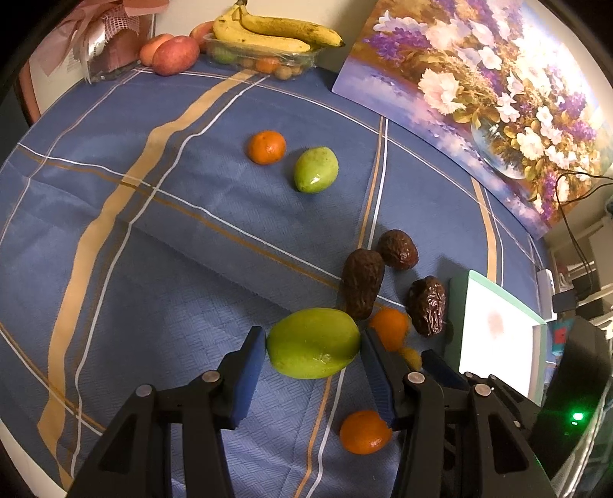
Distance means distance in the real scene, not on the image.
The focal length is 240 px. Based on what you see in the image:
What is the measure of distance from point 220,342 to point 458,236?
0.935ft

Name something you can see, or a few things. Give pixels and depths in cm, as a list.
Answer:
- big green fruit [312, 343]: 10.8 cm

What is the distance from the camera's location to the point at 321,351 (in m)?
0.108

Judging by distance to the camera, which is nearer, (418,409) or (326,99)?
(418,409)

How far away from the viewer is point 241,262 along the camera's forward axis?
17.0 centimetres

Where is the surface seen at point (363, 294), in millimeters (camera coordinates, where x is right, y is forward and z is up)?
(40, 171, -19)

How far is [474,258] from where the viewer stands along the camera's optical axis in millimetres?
252

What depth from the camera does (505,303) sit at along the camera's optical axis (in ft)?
0.783

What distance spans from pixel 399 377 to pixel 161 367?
0.148 meters

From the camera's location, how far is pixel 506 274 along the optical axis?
0.272m

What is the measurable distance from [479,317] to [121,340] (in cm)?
35.8

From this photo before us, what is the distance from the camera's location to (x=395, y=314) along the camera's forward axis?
0.165 m

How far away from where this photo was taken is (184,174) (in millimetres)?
176

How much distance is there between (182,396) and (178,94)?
1.080 feet

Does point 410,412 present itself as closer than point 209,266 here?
Yes

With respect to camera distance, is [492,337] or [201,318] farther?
[492,337]

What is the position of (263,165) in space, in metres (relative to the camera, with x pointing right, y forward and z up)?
(-0.043, 0.200, 0.096)

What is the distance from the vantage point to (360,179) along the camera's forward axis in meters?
0.231
